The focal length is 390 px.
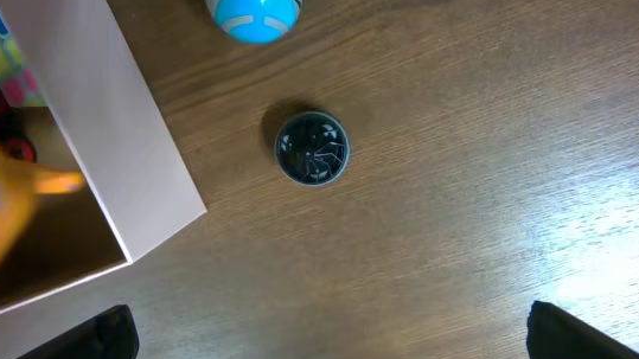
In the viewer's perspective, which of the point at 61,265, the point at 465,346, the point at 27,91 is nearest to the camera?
the point at 27,91

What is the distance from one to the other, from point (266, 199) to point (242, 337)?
130mm

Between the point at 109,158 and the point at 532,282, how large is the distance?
0.309m

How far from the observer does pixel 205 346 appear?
0.345 meters

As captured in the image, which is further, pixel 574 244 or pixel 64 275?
pixel 64 275

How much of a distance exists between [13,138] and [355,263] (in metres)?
0.297

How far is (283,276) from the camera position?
0.319 m

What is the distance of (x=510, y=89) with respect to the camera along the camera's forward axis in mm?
265

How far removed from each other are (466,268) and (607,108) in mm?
148

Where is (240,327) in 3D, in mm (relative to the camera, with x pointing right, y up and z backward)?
(-70, -130, -335)

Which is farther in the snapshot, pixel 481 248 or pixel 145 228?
pixel 481 248

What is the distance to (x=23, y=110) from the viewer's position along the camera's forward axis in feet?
1.035

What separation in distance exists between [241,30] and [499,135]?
0.189 meters

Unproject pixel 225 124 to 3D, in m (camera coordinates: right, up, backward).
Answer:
(-0.072, 0.042, -0.297)

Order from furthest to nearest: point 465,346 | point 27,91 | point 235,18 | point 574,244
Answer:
point 465,346 > point 574,244 > point 27,91 > point 235,18

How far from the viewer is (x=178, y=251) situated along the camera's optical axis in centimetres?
32.7

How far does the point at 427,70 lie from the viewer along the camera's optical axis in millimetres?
269

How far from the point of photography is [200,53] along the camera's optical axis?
287mm

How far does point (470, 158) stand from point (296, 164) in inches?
4.93

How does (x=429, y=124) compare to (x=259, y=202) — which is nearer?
(x=429, y=124)

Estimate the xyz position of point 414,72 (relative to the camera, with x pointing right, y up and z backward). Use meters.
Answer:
(0.067, 0.075, -0.271)

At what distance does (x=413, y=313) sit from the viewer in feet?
1.018

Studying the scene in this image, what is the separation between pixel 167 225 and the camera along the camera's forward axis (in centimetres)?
25.6
